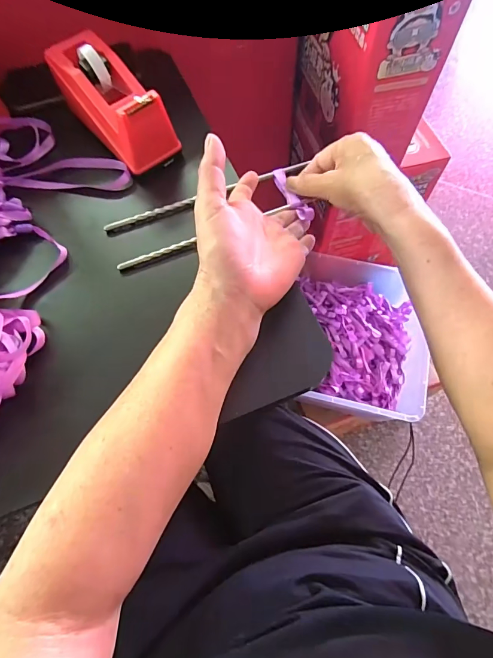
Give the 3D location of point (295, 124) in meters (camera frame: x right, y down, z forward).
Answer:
(0.093, -0.391, 0.722)

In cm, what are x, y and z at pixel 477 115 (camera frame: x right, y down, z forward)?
(102.5, -94.6, 167.5)

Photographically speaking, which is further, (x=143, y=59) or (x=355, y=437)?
(x=355, y=437)

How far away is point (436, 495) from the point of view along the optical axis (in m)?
0.955

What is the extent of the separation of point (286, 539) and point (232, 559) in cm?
6.8

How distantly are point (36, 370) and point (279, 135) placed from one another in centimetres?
68.9

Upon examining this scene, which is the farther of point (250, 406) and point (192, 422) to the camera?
point (250, 406)

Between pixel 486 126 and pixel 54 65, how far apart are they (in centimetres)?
184.7

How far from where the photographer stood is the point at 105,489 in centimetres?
22.2

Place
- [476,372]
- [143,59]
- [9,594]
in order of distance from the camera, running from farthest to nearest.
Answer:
[143,59]
[476,372]
[9,594]

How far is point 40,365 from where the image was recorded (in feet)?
1.083

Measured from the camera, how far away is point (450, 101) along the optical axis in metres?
1.718

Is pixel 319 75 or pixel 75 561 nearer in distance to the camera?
pixel 75 561

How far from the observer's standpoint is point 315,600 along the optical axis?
340 mm

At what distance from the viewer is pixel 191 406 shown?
0.247 m

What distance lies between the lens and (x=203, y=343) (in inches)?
10.03

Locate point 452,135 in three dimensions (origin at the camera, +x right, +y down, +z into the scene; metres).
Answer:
(0.897, -0.843, 1.640)

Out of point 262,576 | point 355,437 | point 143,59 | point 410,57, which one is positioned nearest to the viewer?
point 262,576

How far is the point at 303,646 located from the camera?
0.270 metres

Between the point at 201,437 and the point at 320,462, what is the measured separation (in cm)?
29.2

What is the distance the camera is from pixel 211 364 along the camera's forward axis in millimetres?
259

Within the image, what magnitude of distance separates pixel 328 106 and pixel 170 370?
1.670 ft

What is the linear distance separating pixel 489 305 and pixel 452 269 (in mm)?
38
